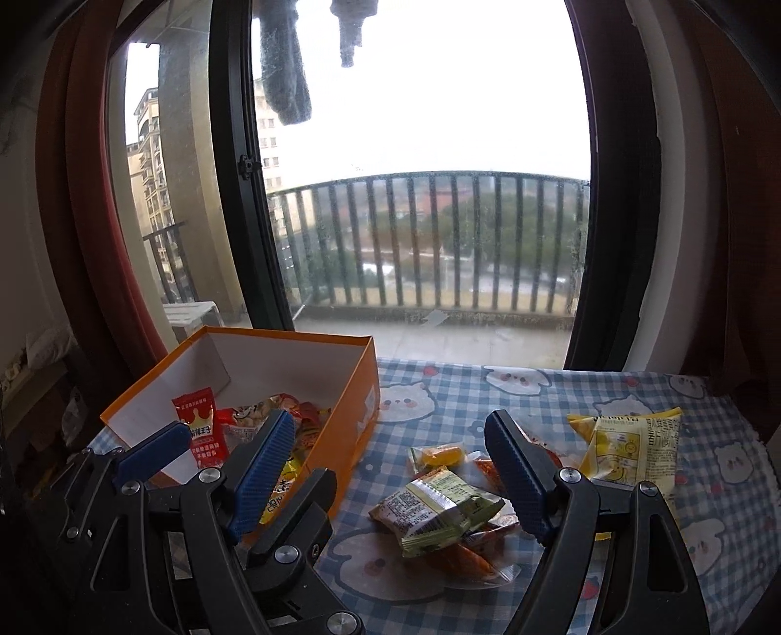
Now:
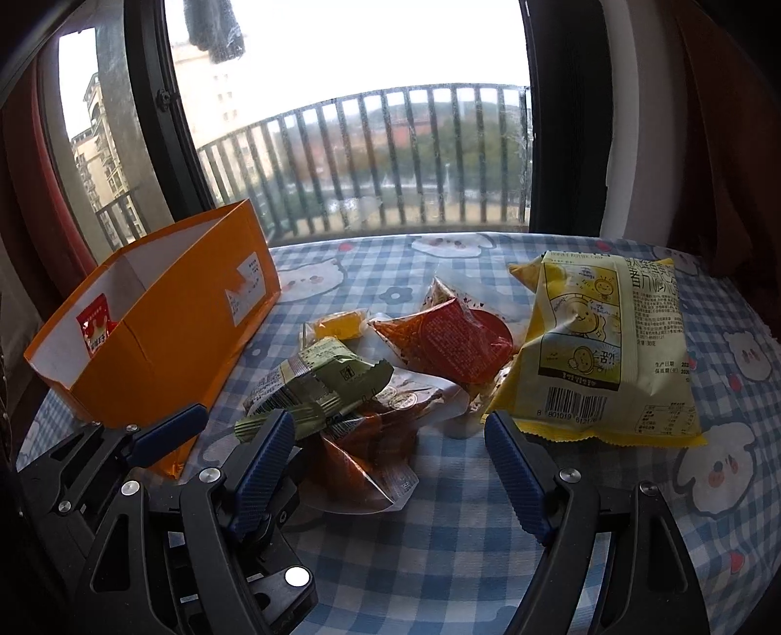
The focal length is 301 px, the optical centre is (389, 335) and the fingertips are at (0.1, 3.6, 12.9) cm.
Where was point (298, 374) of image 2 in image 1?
[446, 507]
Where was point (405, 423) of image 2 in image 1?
[502, 533]
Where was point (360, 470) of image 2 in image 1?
[487, 564]
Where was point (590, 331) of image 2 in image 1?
[618, 479]
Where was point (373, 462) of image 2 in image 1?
[485, 557]
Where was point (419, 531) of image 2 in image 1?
[507, 595]
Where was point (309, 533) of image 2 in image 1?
[435, 602]
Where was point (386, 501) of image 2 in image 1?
[503, 581]
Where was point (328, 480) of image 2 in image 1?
[450, 568]
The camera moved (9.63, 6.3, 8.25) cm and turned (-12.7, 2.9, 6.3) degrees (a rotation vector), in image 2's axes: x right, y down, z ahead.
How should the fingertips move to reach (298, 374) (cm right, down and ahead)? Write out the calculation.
Same point in image 1: (446, 507)
Lens distortion: too large to triangulate
Depth by eye ≈ 15.6 cm
Right of the camera ≈ -4.9 cm
Down from the camera ≈ 2.1 cm
From the fingertips = (right, down, depth) − fingertips = (-4.9, 2.1, 15.6) − (0.1, 3.6, 12.9) = (-5.0, -1.5, 2.7) cm
Would closing now pinch that exact spot? no
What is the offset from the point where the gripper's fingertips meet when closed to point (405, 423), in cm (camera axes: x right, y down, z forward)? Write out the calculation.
Same point in image 1: (502, 533)
Lens distortion: too large to triangulate
Depth by eye ≈ 15.6 cm
Right of the camera ≈ 0.9 cm
Down from the camera ≈ 4.7 cm
From the fingertips = (right, down, depth) − fingertips = (0.9, 4.7, 15.6) − (0.1, 3.6, 12.9) = (0.8, 1.1, 2.7) cm
Would closing now pinch that exact spot? no
